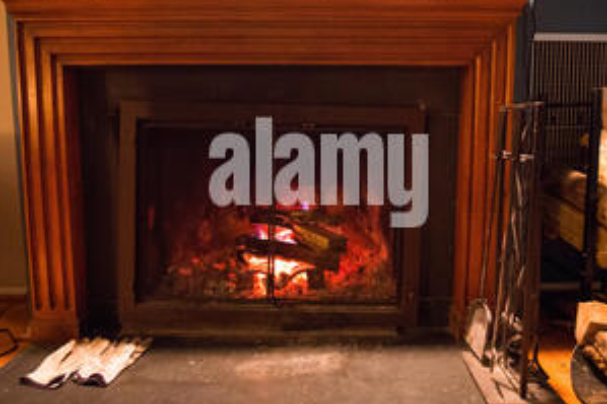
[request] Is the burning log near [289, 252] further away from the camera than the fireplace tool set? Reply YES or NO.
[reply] YES
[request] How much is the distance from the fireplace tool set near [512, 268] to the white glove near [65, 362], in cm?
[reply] 114
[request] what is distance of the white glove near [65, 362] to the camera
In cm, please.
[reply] 144
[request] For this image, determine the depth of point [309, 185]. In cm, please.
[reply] 167
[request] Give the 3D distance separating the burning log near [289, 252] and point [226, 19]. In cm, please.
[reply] 67
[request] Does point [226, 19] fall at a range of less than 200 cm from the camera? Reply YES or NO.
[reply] YES
